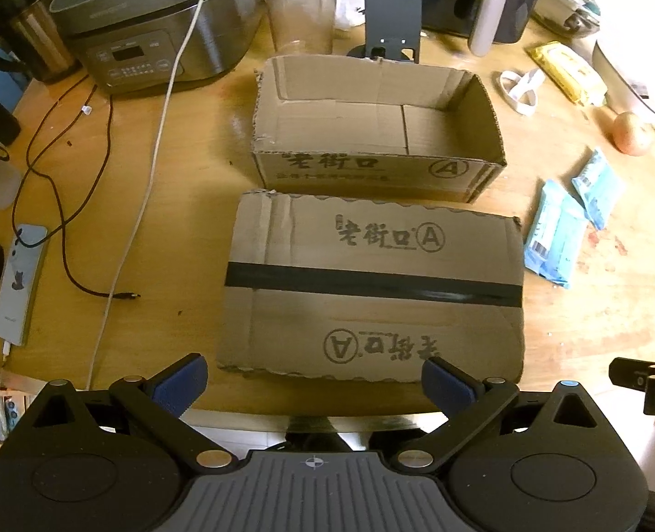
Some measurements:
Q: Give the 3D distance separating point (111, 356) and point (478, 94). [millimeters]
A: approx. 471 mm
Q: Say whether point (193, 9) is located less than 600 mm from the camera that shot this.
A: yes
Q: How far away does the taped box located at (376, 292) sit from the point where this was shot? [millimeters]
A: approx. 227 mm
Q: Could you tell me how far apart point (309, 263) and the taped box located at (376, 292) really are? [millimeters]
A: approx. 49 mm
